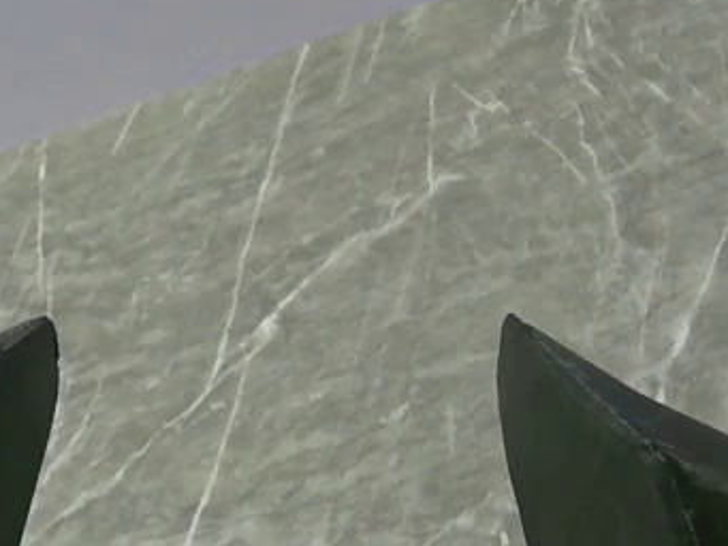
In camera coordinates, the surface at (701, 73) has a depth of 51.3 cm.
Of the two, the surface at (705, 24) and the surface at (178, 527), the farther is the surface at (705, 24).
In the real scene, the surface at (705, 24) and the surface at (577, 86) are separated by 8.9 cm, point to point.
